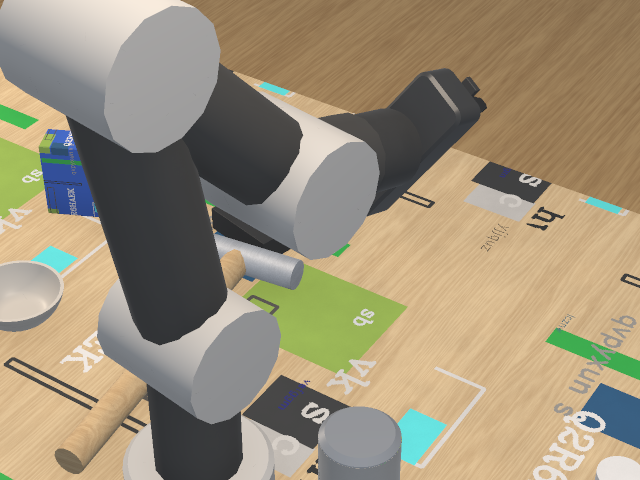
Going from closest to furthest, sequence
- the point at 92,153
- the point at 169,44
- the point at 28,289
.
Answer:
the point at 169,44 → the point at 92,153 → the point at 28,289

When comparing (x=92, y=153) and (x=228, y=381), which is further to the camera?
(x=228, y=381)

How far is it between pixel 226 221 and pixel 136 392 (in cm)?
22.5

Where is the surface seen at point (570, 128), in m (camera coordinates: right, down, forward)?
(0.483, -0.215, 2.656)

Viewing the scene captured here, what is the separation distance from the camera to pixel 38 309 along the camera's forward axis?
1.16m

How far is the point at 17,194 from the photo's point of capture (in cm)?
129.8

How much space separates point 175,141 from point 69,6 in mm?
92

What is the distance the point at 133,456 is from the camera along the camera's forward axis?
0.99 metres

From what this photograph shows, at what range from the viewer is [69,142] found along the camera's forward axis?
1233 mm

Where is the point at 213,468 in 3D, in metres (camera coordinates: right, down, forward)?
(-0.074, 0.158, 0.954)

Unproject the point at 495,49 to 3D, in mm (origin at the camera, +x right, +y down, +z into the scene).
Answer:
(368, -400, 2892)

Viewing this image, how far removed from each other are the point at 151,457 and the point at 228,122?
304 millimetres

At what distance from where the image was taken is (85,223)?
1262mm

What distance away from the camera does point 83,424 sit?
1.03 m

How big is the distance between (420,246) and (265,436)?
298 mm

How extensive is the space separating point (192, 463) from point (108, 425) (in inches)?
4.46

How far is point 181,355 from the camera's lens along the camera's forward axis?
866 mm

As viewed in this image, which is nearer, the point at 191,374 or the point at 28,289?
the point at 191,374

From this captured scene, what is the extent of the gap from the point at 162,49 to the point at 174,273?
16.7cm

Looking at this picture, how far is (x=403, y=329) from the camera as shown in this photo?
1.15 metres

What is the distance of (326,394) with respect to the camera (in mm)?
1087

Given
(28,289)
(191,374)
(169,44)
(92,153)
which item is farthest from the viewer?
(28,289)
